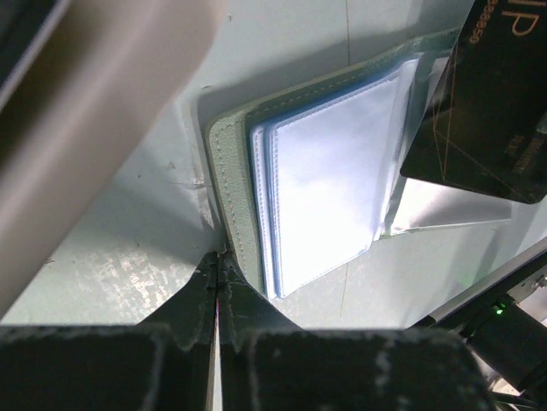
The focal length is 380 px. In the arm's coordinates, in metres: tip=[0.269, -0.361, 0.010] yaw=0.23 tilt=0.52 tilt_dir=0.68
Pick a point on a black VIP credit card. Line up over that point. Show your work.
Black VIP credit card: pixel (480, 151)
Going straight down, the gripper lands at: (216, 257)
Gap right in the picture ≈ 0.095 m
Gap up in the picture ≈ 0.038 m
Picture right, in the arm's axes = (cos(yaw), sin(yaw)) = (cos(0.23), sin(0.23)) = (0.974, 0.228)
Picture up, in the arm's axes = (-sin(yaw), cos(yaw)) = (-0.228, 0.974)
Move = gap right * picture right + gap up * picture up = 0.095 * (0.974, 0.228) + 0.038 * (-0.228, 0.974) = (0.084, 0.059) m
New position = tip + move = (0.269, -0.361) + (0.084, 0.059) = (0.353, -0.302) m
Distance to move = sqrt(0.084^2 + 0.059^2) = 0.103 m
Lined up before the move (within 0.02 m)? 0.103 >= 0.02, so no
